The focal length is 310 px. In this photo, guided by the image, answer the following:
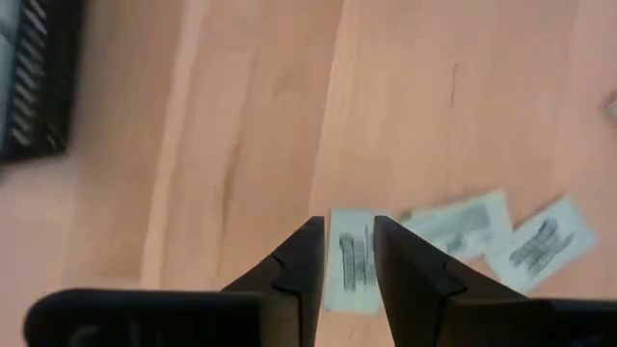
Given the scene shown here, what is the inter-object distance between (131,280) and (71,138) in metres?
0.093

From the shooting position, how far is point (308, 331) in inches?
2.79

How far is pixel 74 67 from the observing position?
18.3 cm

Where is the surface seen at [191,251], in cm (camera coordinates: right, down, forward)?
(-7.2, 4.5, 18.7)

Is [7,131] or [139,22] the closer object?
[7,131]

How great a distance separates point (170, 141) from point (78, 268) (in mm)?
95

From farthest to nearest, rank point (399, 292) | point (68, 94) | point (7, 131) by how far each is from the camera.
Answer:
point (68, 94)
point (7, 131)
point (399, 292)

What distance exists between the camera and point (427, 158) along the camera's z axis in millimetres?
187

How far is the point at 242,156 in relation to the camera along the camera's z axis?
0.187 m

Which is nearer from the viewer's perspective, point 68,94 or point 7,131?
point 7,131

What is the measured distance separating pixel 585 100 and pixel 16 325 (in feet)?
1.210

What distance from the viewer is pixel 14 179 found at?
18.7 centimetres

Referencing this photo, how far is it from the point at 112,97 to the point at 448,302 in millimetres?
208

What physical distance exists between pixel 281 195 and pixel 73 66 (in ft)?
0.473

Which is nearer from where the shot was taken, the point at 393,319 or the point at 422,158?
the point at 393,319

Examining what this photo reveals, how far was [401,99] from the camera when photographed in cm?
18.7

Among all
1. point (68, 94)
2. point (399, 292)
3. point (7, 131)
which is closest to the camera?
point (399, 292)

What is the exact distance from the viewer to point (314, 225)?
97 millimetres

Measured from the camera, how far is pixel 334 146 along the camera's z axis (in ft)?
0.613

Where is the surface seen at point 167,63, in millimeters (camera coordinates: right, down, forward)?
(-87, -69, 187)

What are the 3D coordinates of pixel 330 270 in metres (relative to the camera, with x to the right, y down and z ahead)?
(0.011, 0.056, 0.186)

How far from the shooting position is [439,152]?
18.7 cm

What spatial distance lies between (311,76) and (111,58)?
0.122 m
